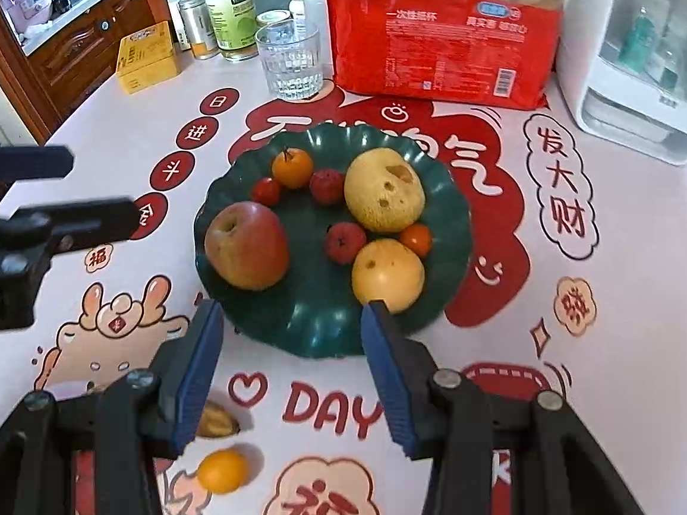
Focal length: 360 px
Suppose an object were set at the exact midpoint of the yellow pear and the red apple. Would it show up right of the yellow pear in the image?

No

From the camera's angle, does the yellow pear head right if it's pushed away from the small orange located at column 223, row 472?

Yes

Starting from the centre of the picture, which direction leads away from the small orange located at column 223, row 472, right or left?

Right

A curtain is lowered over the photo from its top edge. Which of the red apple or the small orange located at column 223, row 472 gets covered first?

The red apple

